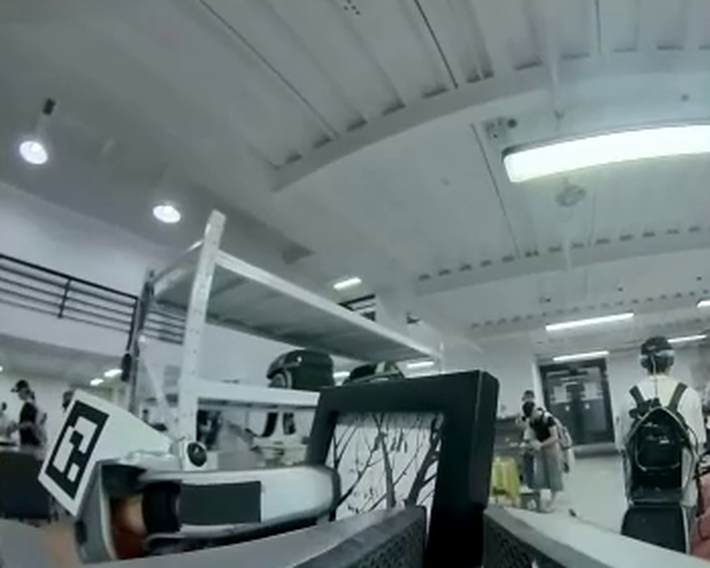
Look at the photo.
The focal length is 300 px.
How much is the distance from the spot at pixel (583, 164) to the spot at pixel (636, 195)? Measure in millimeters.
1140 millimeters
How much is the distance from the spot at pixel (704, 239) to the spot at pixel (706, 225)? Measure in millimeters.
146 millimeters
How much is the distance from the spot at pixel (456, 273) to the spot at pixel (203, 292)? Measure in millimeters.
2802 millimeters
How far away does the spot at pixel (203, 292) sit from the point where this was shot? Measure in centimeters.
103.1 centimeters
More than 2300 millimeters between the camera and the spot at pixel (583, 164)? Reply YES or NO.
NO
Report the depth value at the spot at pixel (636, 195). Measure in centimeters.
181.0 centimeters
